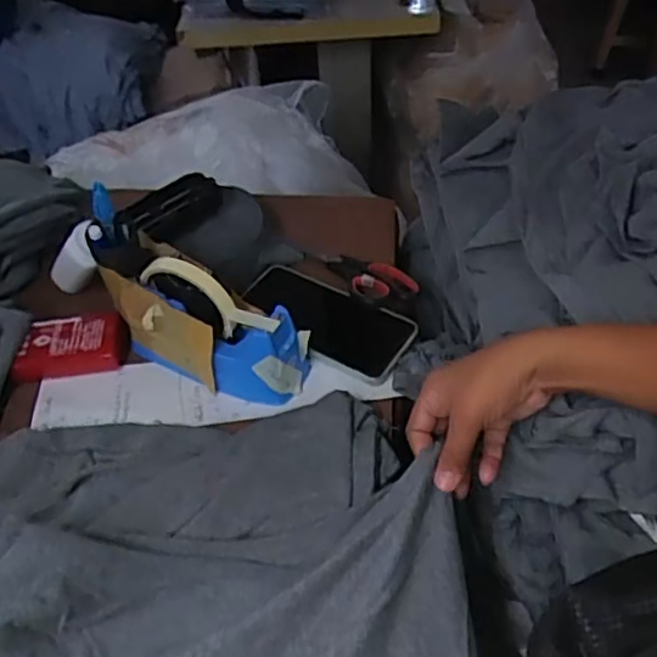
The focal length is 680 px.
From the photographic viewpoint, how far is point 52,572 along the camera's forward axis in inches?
16.72

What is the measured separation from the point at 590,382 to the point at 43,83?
1723mm

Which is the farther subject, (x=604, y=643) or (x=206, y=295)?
(x=206, y=295)

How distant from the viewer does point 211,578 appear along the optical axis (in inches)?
17.76

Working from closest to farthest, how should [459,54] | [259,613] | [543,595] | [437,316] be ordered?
[259,613], [543,595], [437,316], [459,54]

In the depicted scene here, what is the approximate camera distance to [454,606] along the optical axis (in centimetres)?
43.0

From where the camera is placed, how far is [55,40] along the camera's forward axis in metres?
1.796

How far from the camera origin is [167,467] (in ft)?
1.684

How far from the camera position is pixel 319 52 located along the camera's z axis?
4.734ft

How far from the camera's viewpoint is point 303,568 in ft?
1.508

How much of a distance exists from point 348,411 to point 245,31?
3.459 ft

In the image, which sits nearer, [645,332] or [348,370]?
[645,332]

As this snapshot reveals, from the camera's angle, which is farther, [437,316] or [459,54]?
[459,54]

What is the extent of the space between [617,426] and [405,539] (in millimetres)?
172

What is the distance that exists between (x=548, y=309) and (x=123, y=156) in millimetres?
621

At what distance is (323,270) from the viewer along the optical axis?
0.674 m

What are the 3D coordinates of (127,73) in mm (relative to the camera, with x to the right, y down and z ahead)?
(-531, -672, 1781)

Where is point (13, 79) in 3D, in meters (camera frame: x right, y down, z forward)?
(-0.810, -0.640, 1.738)

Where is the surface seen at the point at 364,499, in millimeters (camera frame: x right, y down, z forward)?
(26, 122, 481)

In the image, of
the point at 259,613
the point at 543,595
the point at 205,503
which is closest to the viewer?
the point at 259,613

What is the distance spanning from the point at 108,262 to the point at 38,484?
0.605 ft

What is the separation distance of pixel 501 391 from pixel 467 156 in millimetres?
372

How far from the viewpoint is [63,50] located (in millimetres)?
1779
